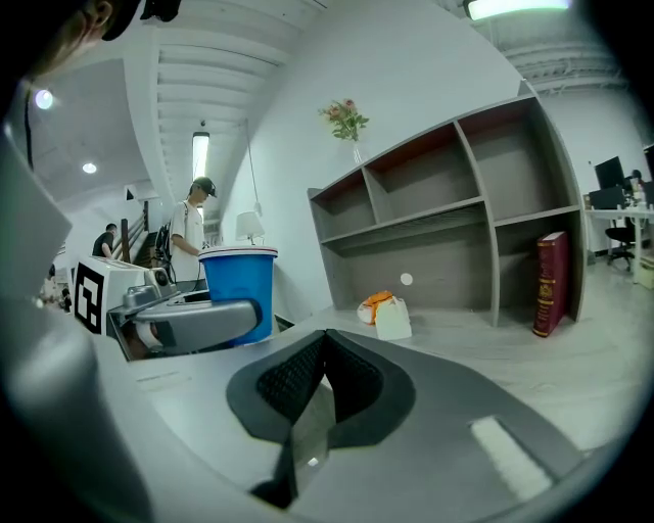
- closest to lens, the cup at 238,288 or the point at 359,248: The cup at 238,288
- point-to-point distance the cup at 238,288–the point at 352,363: 9.6 cm
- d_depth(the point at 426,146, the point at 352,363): 29.5 cm
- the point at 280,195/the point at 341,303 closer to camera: The point at 341,303
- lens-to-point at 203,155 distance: 145.7 cm
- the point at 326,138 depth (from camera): 71.8 cm
